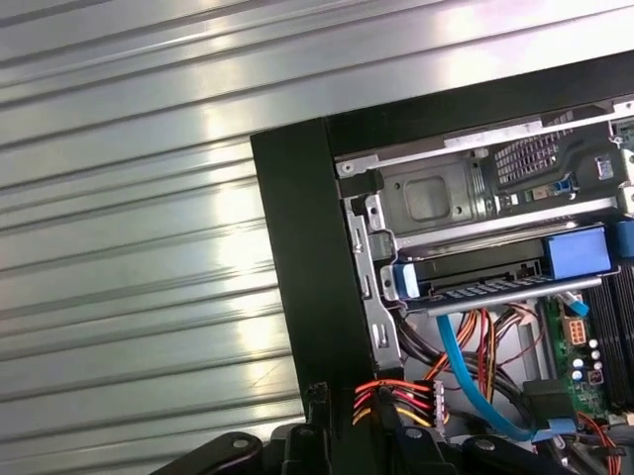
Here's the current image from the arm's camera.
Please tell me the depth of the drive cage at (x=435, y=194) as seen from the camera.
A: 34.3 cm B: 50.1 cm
A
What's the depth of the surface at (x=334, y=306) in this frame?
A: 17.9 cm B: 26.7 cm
A
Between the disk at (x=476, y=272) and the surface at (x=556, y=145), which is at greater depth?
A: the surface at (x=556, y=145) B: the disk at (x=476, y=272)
A
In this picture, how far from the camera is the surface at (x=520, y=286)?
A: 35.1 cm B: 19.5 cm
B
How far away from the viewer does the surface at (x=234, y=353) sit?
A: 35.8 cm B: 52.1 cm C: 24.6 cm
A
